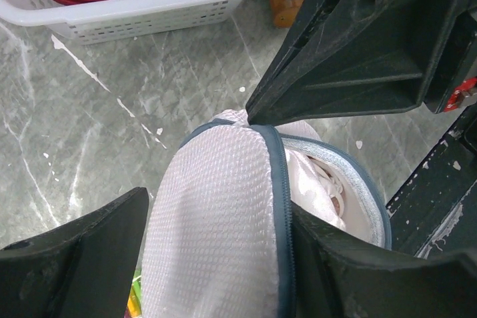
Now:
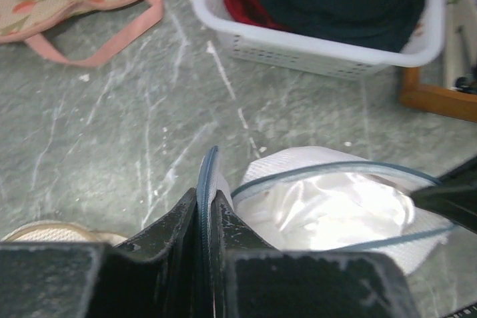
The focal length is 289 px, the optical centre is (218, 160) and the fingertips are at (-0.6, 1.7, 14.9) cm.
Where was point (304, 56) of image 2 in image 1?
[154, 16]
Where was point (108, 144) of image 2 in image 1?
out of view
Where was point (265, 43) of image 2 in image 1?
[100, 19]
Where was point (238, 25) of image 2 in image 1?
[59, 10]
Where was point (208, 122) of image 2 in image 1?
[90, 127]
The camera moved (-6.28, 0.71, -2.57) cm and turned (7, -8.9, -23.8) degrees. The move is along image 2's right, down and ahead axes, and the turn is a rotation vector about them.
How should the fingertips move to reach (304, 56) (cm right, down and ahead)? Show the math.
In image 1: (154, 16)
Lens distortion: small
Corrected for the turn = (154, 16) rotated by (-7, 8.9, 23.8) degrees = (253, 54)
Parallax in x = 253 − 304 = -51 px
Pixels from centre = 253 − 218 = 35 px
Depth = (focal length × move right − pixels from centre × move ahead) / parallax = (289 × (-6.28) − 35 × (-2.57)) / (-51) = (-1814.92 − (-89.95)) / (-51) = -1724.97 / (-51) = 33.8 cm
Right of the camera ≈ 10.2 cm
Down from the camera ≈ -12.2 cm
Offset = (right, down, depth) − fingertips = (10.2, -12.2, 33.8) − (-0.6, 1.7, 14.9) = (10.8, -13.9, 18.9) cm
Would closing now pinch that exact spot? no
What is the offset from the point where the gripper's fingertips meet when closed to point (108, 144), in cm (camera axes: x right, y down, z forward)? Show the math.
In image 1: out of view, so can't triangulate
Estimated depth ≈ 36.7 cm
Right of the camera = (x − centre x) × depth / focal length = (108 − 218) × 36.7 / 289 = -14.0 cm
Down from the camera = (y − centre y) × depth / focal length = (144 − 160) × 36.7 / 289 = -2.0 cm
Offset = (right, down, depth) − fingertips = (-14.0, -2.0, 36.7) − (-0.6, 1.7, 14.9) = (-13.4, -3.7, 21.8) cm
Would closing now pinch that exact spot? no
